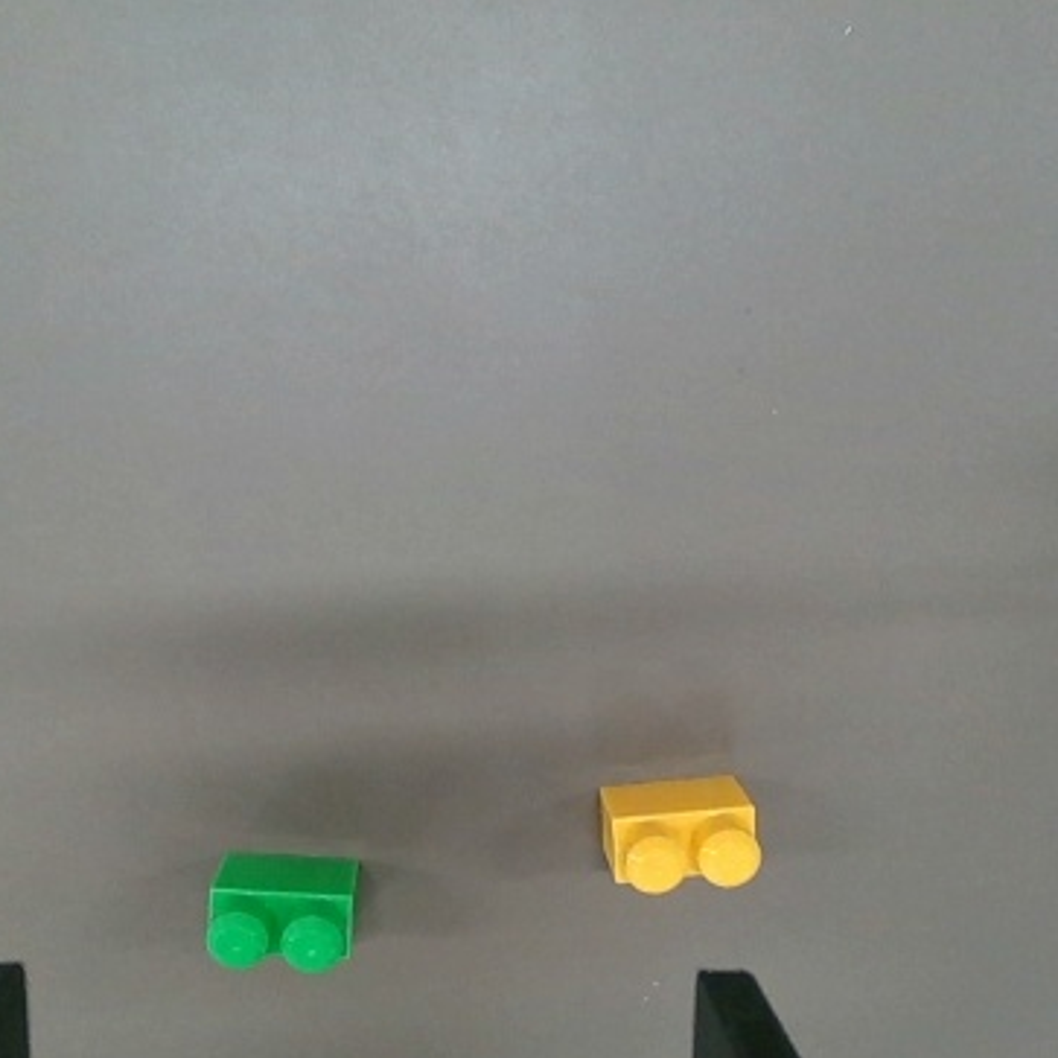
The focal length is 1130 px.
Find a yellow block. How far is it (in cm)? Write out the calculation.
Position in the image: (680, 829)
Endpoints: (600, 844), (757, 826)
Apparent size = √((757 − 600)² + (844 − 826)²) = 158 px
Real size ≈ 6.8 cm
Distance = focal length × real size / apparent size = 1130 × 6.8 / 158 = 48.6 cm
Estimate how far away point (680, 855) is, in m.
0.475
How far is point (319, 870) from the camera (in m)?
0.515
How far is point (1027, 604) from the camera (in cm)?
50.8
